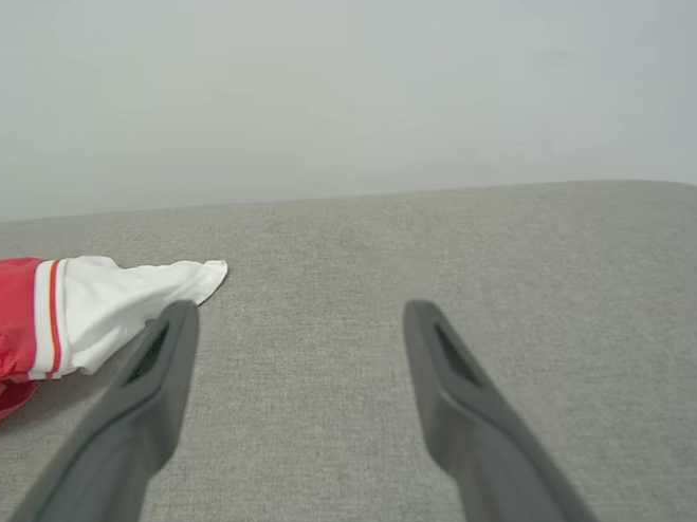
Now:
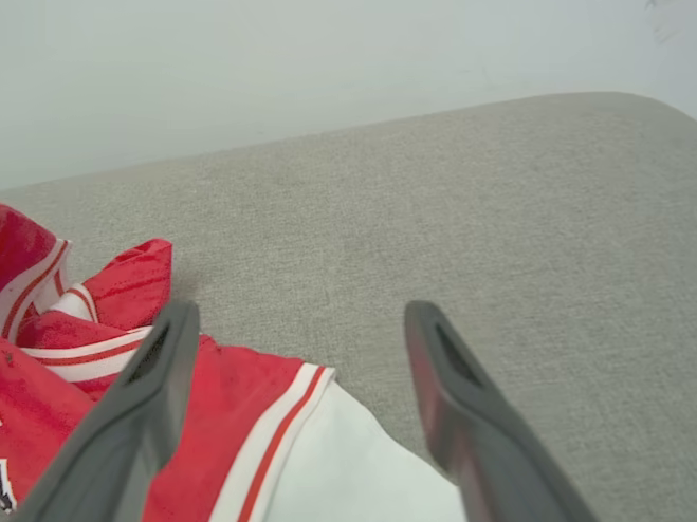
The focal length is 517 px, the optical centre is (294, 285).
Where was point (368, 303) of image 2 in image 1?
hidden
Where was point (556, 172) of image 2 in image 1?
[632, 267]
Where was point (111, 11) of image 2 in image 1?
[188, 55]
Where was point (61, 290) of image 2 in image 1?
moved
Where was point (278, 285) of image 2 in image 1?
[341, 358]
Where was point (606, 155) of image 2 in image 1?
[684, 254]
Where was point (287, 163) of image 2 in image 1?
[350, 224]
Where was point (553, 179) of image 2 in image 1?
[629, 274]
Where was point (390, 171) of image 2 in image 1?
[458, 246]
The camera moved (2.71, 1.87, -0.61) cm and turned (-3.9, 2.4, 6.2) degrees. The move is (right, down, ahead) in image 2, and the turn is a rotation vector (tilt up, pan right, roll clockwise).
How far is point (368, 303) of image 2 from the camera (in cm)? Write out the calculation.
Same point in image 1: hidden, so can't triangulate
Depth ≈ 28.1 cm
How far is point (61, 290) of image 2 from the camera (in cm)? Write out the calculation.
Same point in image 1: it moved, so can't triangulate
Depth ≈ 27.8 cm
